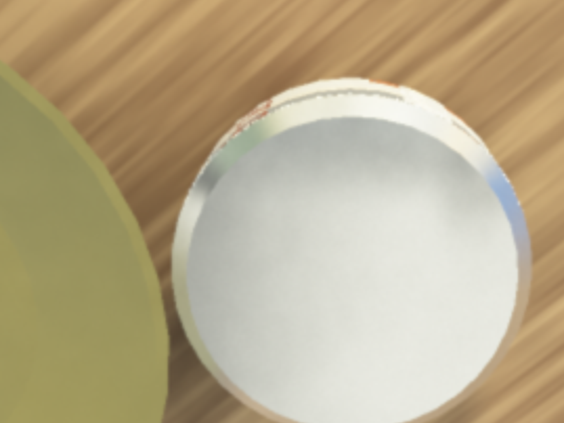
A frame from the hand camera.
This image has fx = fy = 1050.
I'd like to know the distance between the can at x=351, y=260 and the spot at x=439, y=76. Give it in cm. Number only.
5.6
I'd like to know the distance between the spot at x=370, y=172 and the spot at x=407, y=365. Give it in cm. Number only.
4.8
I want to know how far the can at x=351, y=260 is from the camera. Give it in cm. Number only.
24.2
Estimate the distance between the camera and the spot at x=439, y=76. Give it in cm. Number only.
26.5
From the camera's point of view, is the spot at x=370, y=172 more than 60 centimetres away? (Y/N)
N
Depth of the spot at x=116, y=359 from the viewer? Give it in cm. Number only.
27.1
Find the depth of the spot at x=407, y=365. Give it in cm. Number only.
24.8
